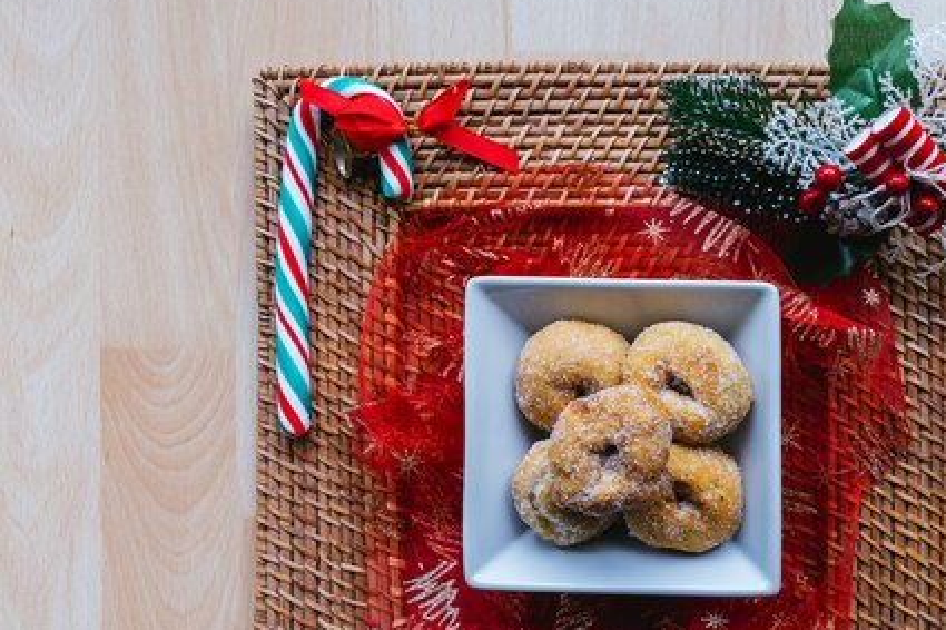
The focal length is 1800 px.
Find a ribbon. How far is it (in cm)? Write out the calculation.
Position in the image: (392, 123)
Edge pixels: (301, 99), (517, 154)
Apparent size = √((517 − 301)² + (154 − 99)²) = 223 px
Real size ≈ 10.2 cm
Depth = focal length × real size / apparent size = 1800 × 10.2 / 223 = 82.3 cm
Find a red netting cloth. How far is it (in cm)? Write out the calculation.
Position in the image: (432, 450)
Edge pixels: (366, 464), (900, 432)
Apparent size = √((900 − 366)² + (464 − 432)²) = 535 px
Real size ≈ 25.0 cm
Depth = focal length × real size / apparent size = 1800 × 25.0 / 535 = 84.1 cm
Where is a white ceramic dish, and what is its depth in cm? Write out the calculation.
Position in the image: (515, 435)
Edge pixels: (490, 277), (733, 595)
Apparent size = √((733 − 490)² + (595 − 277)²) = 400 px
Real size ≈ 17.9 cm
Depth = focal length × real size / apparent size = 1800 × 17.9 / 400 = 80.5 cm
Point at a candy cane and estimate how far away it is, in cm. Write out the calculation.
Position in the image: (299, 245)
Edge pixels: (281, 424), (348, 76)
Apparent size = √((348 − 281)² + (424 − 76)²) = 354 px
Real size ≈ 16.4 cm
Depth = focal length × real size / apparent size = 1800 × 16.4 / 354 = 83.4 cm
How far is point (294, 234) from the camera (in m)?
0.835
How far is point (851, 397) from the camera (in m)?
0.840
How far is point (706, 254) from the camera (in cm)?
83.3
